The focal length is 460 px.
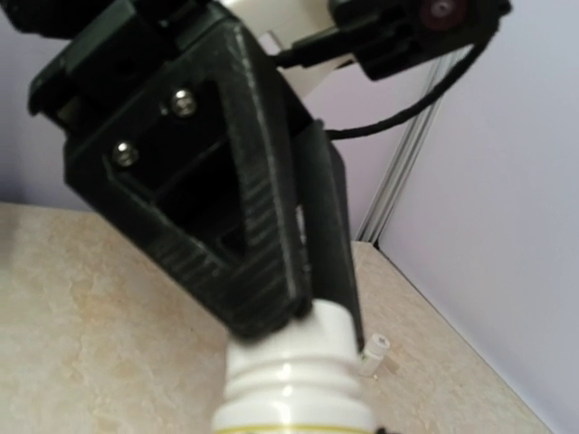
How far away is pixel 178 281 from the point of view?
98mm

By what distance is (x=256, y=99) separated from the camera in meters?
0.104

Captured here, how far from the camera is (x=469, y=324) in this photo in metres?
0.757

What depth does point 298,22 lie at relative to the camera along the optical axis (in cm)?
15.7

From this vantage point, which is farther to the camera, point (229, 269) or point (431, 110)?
point (431, 110)

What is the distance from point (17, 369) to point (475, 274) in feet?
2.271

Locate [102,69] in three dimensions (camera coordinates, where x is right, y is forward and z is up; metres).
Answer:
(-0.049, 0.117, 0.040)

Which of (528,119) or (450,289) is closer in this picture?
(528,119)

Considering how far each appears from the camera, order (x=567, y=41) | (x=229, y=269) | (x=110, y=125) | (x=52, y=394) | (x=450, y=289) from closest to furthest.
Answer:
(x=229, y=269) → (x=110, y=125) → (x=52, y=394) → (x=567, y=41) → (x=450, y=289)

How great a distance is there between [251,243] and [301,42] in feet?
0.276

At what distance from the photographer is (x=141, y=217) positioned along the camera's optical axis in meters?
0.106

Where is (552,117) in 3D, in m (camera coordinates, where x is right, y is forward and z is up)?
(0.422, 0.659, 0.158)

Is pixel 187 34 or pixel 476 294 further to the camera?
pixel 476 294

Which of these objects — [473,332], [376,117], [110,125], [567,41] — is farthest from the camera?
[376,117]

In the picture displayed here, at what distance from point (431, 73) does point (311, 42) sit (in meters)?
0.801

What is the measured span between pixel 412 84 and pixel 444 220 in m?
0.269

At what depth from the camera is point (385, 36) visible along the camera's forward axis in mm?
135

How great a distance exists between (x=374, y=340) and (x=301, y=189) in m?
0.441

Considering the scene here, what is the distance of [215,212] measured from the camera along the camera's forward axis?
0.508 ft

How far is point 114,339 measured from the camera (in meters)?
0.463

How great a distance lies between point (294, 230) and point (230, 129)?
0.094 ft

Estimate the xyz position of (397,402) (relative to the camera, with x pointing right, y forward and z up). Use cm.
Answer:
(13.6, 52.8, -22.5)

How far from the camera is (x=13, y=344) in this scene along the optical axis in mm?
402
